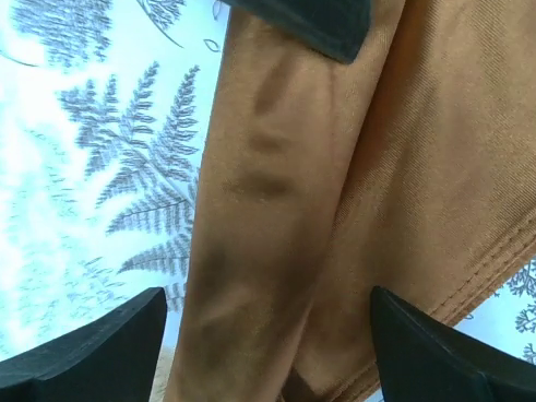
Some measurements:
What's the depth to the cloth at (415, 169) in inches?
5.4
If you want to line up with the cloth at (415, 169), is it a left or a right move?
right
